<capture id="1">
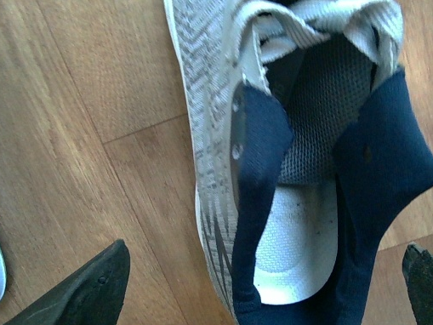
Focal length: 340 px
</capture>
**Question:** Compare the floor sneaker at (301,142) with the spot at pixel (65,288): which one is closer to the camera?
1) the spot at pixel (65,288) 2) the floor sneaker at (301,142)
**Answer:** 1) the spot at pixel (65,288)

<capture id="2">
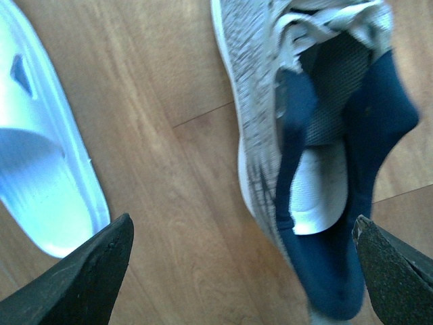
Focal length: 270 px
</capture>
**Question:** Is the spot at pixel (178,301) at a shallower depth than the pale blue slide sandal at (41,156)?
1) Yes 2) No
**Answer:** 2) No

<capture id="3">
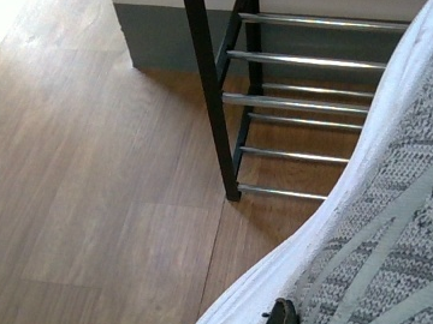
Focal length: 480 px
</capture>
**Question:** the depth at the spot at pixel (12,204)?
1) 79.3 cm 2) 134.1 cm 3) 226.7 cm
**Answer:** 1) 79.3 cm

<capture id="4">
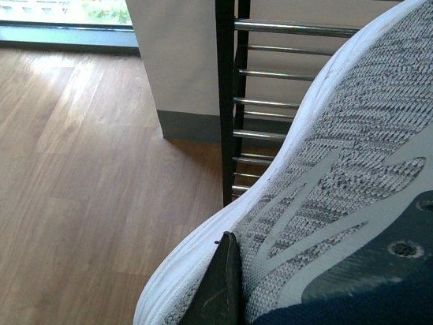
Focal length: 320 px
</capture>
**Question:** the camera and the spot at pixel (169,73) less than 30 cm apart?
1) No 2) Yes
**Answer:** 1) No

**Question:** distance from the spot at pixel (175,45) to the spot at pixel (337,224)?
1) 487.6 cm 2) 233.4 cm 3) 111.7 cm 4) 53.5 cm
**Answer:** 4) 53.5 cm

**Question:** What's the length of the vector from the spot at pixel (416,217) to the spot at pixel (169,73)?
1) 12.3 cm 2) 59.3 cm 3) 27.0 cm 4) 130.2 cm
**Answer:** 2) 59.3 cm

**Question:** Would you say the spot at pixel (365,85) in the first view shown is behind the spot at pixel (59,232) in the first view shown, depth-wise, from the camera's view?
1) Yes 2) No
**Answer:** 2) No

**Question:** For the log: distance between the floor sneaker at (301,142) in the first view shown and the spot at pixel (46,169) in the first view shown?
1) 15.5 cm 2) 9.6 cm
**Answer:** 1) 15.5 cm

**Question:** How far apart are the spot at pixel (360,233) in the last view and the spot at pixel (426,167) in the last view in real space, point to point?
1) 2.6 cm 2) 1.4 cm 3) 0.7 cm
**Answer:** 1) 2.6 cm

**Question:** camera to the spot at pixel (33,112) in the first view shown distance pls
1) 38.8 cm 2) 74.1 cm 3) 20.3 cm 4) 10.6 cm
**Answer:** 3) 20.3 cm

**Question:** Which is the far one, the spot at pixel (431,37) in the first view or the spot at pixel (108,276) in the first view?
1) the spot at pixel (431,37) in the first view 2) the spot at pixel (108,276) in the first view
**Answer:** 1) the spot at pixel (431,37) in the first view

